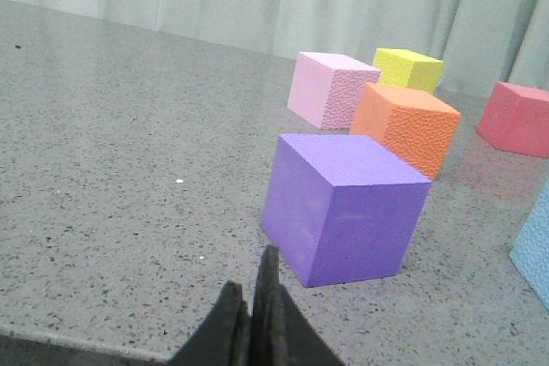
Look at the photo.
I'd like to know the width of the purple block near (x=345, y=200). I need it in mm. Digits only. 82
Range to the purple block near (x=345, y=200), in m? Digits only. 0.22
